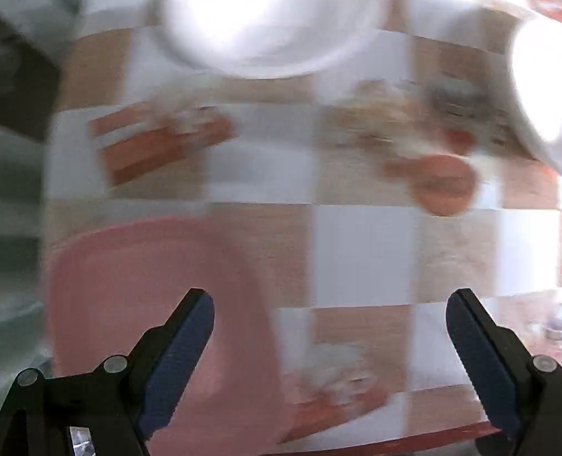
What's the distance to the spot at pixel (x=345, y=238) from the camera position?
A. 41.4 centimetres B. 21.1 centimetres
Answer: B. 21.1 centimetres
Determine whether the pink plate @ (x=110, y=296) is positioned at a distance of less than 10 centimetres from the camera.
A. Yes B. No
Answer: B. No
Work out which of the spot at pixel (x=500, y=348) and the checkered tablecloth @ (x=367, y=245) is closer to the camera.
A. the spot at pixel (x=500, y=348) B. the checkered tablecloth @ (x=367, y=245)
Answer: A. the spot at pixel (x=500, y=348)
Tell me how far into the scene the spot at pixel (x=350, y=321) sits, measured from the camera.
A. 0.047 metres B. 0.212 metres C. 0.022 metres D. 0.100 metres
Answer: B. 0.212 metres
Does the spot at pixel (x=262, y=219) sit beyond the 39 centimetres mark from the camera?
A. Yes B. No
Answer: B. No
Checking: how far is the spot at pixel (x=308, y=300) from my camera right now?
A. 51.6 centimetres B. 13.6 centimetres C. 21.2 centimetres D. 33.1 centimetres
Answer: C. 21.2 centimetres
